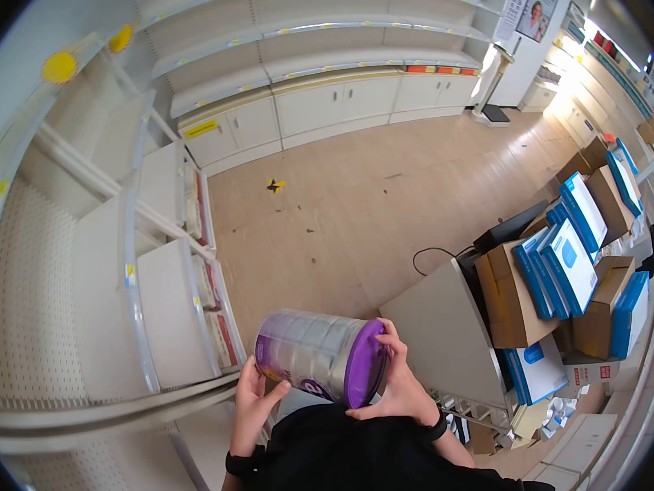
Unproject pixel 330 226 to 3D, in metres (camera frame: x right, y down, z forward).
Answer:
(0.021, -0.119, 1.554)

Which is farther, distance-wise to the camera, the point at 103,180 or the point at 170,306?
the point at 170,306

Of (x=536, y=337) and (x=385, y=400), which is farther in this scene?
(x=536, y=337)

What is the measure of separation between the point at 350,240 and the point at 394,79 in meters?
1.21

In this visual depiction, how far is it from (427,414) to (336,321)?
192mm

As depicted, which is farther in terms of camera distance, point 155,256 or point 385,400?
point 155,256

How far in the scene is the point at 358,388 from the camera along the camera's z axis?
0.918 ft

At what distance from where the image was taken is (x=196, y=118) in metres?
1.22

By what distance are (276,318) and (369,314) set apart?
1.08 m

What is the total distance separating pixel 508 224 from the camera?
646 millimetres

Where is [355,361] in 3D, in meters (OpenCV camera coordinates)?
(0.034, 0.137, 0.275)

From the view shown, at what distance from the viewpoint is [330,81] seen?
140.3 cm

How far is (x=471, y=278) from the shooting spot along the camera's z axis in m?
0.60

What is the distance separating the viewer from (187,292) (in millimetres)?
860

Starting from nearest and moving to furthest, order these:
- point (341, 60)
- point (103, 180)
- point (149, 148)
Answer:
point (103, 180)
point (149, 148)
point (341, 60)

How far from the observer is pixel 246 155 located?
65.47 inches

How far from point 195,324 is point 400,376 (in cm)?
80.3

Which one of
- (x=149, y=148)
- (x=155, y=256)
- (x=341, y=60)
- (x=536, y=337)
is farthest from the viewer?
(x=341, y=60)

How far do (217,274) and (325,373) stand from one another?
1.11 m

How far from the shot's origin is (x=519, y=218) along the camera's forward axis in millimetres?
668

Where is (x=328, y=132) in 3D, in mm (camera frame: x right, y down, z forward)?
(18, -882, 1825)

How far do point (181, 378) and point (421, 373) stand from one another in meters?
1.07

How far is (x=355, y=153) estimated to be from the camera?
6.029 feet
